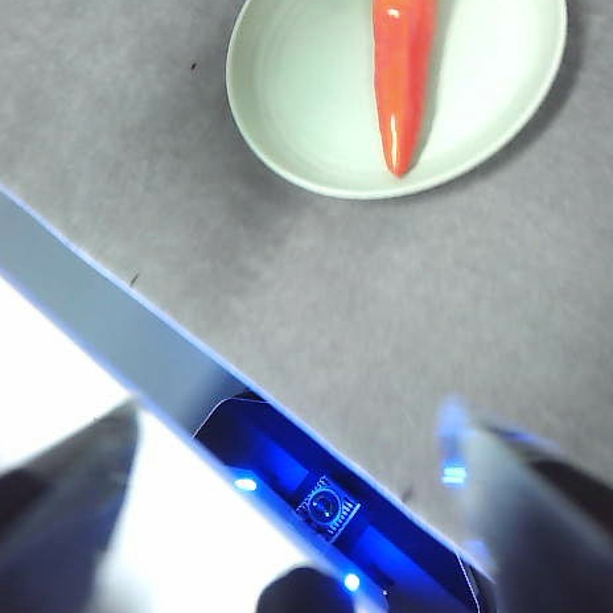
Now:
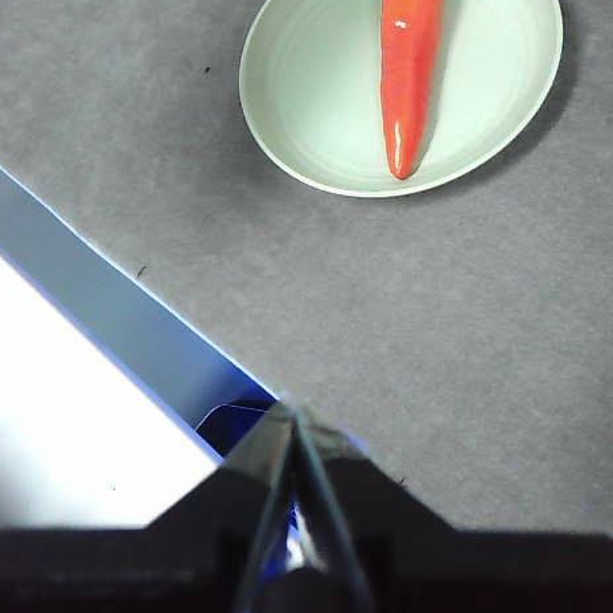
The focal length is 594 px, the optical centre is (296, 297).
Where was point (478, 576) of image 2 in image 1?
on the gripper
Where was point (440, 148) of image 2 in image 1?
[439, 143]
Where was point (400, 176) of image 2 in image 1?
[398, 173]
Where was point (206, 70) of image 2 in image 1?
[193, 67]
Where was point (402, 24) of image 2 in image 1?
[395, 13]
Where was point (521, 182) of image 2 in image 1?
[524, 175]
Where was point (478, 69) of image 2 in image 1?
[476, 56]
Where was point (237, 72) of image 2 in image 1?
[224, 67]
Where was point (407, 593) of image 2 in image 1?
on the gripper
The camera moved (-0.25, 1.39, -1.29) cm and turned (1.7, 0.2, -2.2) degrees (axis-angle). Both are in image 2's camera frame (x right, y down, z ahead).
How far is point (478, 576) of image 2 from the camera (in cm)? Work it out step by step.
In image 1: it moves with the camera, so can't triangulate
Depth ≈ 5.3 cm
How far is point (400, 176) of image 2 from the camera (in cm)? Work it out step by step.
In image 1: (398, 173)
Lens distortion: small
Without the rotation = (398, 173) rotated by (-1.7, -0.2, 2.2) degrees = (400, 195)
Disparity in y = 195 - 176 = 19 px
Pixels from centre = 195 - 297 = -102 px
Depth = (focal length × move down - pixels from centre × move ahead) / disparity = (594 × 1.39 - (-102) × (-1.29)) / 19 = (825.66 - 131.58) / 19 = 694.08 / 19 = 36.5 cm
